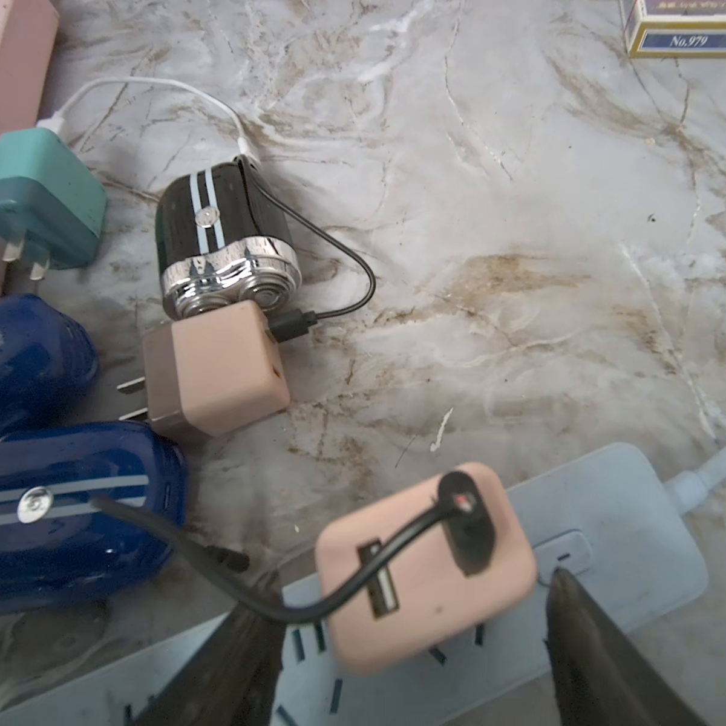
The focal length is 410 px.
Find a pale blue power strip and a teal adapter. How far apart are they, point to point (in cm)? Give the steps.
Pale blue power strip: pixel (604, 525), depth: about 12.3 cm
Teal adapter: pixel (39, 198), depth: about 17.6 cm
Gap in the image plane: about 24.8 cm
Depth gap = 17.6 - 12.3 = 5.3 cm
Distance = sqrt(gap in the image plane^2 + depth gap^2) = sqrt(24.8^2 + 5.3^2) = 25.4 cm
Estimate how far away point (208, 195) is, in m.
0.17
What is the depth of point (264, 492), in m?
0.16
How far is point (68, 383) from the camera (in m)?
0.16
